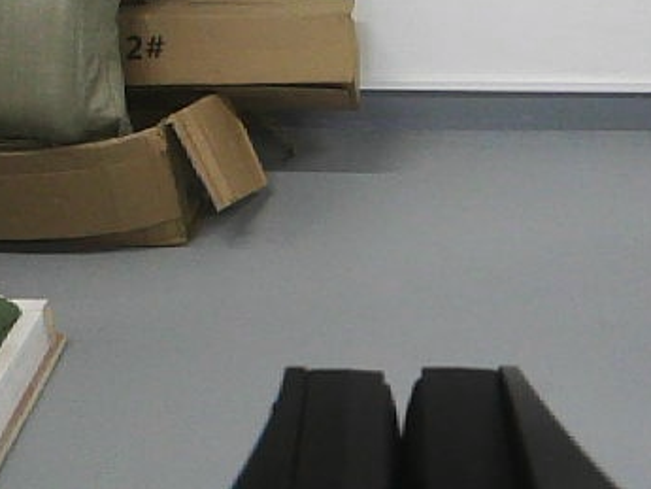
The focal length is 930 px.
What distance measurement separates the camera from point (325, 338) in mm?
1632

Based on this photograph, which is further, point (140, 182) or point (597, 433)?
point (140, 182)

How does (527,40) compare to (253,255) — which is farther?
(527,40)

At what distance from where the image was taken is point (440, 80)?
88.94 inches

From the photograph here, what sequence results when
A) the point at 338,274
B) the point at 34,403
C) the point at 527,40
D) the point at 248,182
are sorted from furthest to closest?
1. the point at 527,40
2. the point at 248,182
3. the point at 338,274
4. the point at 34,403

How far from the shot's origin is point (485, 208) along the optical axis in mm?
1982

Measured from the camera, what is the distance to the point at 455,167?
2143 mm

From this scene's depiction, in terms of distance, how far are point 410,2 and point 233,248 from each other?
29.13 inches

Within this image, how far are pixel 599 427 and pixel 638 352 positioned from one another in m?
0.206

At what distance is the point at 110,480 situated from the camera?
138.5 centimetres

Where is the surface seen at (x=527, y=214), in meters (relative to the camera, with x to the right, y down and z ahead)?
(0.427, -0.063, 1.952)

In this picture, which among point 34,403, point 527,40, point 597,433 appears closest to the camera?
point 597,433

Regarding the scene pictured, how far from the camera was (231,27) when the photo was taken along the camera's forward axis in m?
1.961

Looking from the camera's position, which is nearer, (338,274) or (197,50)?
(338,274)

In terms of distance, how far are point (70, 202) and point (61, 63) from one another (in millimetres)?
267

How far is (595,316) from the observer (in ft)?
5.409

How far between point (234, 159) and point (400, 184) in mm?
385

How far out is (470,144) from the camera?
2.242 m

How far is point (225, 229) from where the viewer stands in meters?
1.956

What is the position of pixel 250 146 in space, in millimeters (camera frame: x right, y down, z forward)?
(-162, -213, 2029)

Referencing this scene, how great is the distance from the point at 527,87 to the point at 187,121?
0.864 metres

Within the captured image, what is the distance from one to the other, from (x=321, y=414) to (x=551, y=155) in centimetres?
214.4

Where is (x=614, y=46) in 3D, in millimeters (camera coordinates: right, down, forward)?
(685, -471, 2160)
